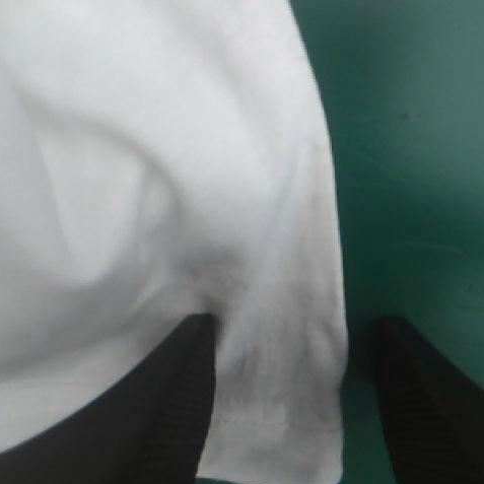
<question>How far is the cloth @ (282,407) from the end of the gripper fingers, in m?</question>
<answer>0.014 m</answer>
